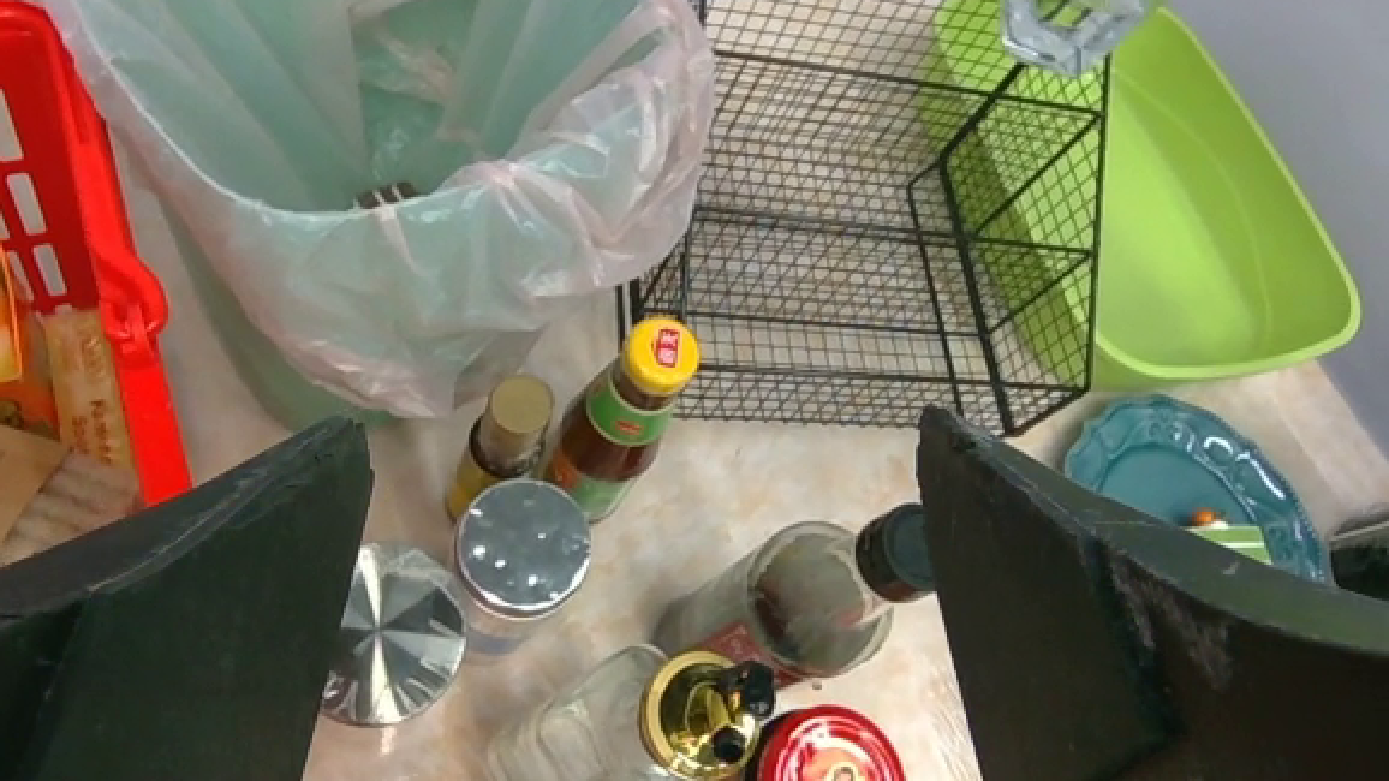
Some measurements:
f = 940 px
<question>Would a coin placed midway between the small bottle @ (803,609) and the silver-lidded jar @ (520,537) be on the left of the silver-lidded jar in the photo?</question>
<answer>no</answer>
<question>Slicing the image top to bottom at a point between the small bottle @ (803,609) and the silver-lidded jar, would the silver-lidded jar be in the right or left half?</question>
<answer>left</answer>
